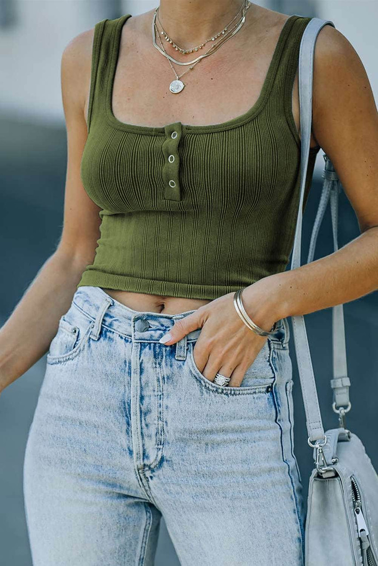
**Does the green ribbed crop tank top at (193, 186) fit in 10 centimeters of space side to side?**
no

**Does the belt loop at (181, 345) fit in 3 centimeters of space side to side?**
yes

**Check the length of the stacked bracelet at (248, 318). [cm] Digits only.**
7

